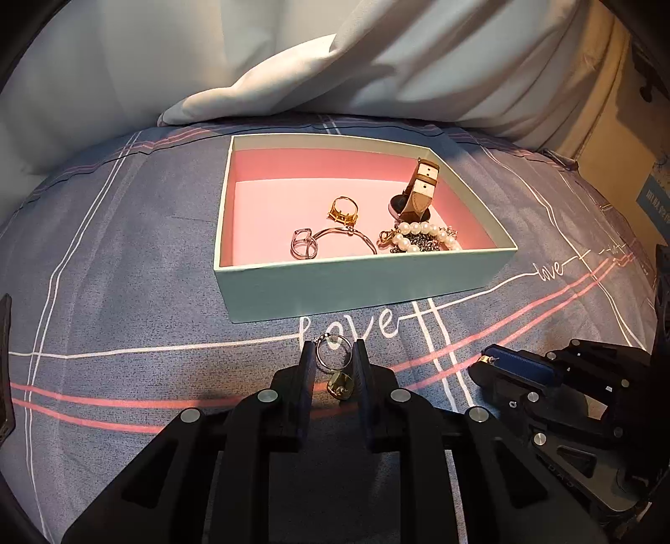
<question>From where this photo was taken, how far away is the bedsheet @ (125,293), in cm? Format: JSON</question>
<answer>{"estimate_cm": 13.7}</answer>
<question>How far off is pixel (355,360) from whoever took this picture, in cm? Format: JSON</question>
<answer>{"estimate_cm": 11.3}</answer>
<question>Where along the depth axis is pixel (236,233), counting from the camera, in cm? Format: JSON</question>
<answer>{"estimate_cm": 18.1}</answer>
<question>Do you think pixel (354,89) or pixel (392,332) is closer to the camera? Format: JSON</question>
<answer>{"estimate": "pixel (392,332)"}</answer>
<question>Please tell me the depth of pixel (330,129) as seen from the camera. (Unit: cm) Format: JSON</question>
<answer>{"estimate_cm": 31.7}</answer>
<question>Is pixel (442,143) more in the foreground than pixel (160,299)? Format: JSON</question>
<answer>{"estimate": false}</answer>
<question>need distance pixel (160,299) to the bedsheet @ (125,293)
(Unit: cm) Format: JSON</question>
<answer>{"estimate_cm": 3.5}</answer>
